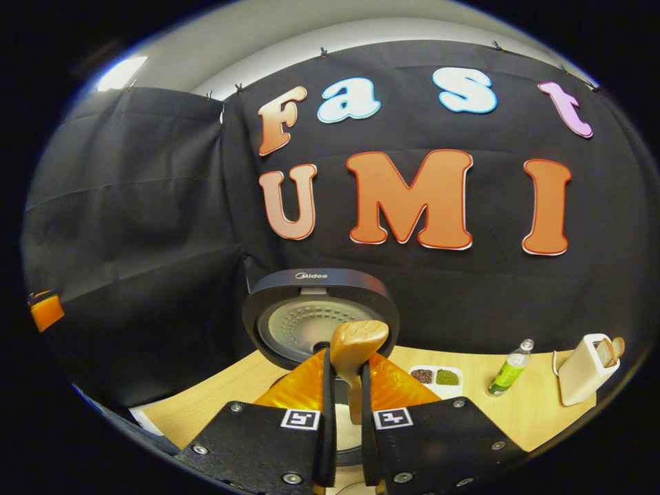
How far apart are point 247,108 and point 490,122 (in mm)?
1068

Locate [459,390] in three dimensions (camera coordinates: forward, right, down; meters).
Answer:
(0.368, 0.321, 0.411)

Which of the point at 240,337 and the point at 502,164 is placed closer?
the point at 502,164

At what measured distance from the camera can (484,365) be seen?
1.493ft

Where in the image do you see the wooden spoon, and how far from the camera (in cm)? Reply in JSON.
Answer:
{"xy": [357, 344], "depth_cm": 10.7}

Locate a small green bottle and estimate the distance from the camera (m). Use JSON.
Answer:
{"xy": [510, 371], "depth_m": 0.277}

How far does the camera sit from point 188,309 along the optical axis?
0.795 metres

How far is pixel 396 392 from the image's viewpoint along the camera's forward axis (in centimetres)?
8.1

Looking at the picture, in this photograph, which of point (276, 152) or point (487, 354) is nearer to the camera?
point (487, 354)

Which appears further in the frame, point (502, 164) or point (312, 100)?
point (312, 100)

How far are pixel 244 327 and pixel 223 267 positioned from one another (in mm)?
410

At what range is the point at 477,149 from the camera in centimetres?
45.4

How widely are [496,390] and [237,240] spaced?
1251 millimetres

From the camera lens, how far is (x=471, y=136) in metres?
0.453

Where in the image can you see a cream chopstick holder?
(582, 371)

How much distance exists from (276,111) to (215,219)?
25.48 inches

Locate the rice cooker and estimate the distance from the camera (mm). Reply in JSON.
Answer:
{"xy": [321, 323], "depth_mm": 324}

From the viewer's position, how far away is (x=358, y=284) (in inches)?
10.60

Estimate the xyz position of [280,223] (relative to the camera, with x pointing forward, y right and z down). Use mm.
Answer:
(893, -209, -116)

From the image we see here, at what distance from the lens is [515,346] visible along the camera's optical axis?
463 millimetres

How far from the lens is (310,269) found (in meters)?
0.291
